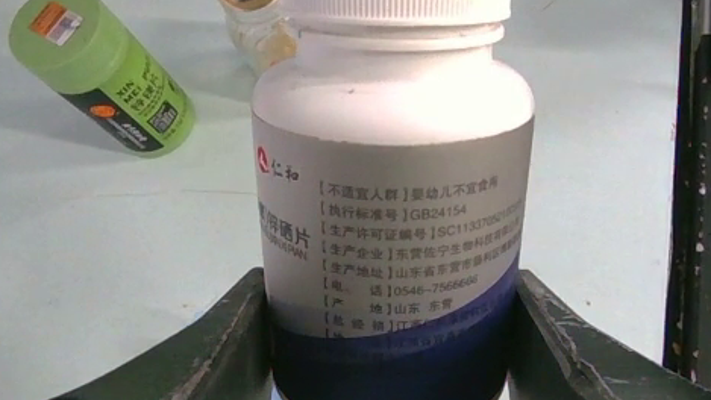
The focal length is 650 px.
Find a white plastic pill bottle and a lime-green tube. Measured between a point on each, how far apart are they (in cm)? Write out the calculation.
White plastic pill bottle: pixel (394, 114), depth ≈ 9.7 cm
Lime-green tube: pixel (73, 43), depth ≈ 31.4 cm
Offset across the image ≈ 17.2 cm
Depth offset = 31.4 - 9.7 = 21.7 cm
Distance = √(offset across the image² + depth offset²) = √(17.2² + 21.7²) = 27.7 cm
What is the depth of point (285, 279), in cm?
11.4
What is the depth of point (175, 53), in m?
0.431
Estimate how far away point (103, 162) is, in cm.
41.0
